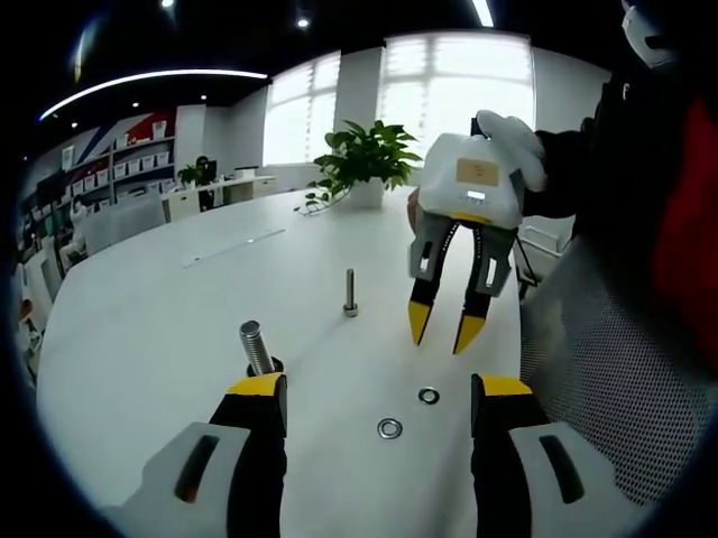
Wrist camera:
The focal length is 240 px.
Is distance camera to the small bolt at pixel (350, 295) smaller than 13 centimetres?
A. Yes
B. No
B

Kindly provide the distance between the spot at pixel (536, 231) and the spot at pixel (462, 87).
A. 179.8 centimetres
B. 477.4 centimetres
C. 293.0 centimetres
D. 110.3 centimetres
A

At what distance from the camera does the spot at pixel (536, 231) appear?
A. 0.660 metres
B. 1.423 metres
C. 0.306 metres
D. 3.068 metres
B

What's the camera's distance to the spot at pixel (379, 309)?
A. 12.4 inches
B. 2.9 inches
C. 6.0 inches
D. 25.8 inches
A

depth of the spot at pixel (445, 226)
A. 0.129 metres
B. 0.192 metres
B

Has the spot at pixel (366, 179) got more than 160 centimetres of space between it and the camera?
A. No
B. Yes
A

